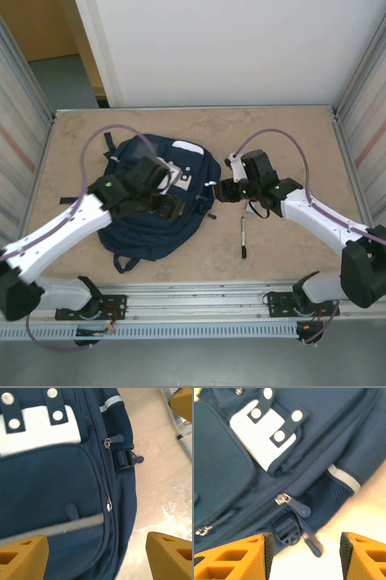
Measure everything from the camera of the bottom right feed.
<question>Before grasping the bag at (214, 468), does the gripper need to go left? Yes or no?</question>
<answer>Yes</answer>
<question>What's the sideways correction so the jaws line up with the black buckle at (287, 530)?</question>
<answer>I'd say 1.0 in left.</answer>
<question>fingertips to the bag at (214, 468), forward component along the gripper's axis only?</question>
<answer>The bag at (214, 468) is 5.2 in ahead.</answer>
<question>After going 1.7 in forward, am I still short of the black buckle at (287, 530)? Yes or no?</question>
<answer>Yes</answer>
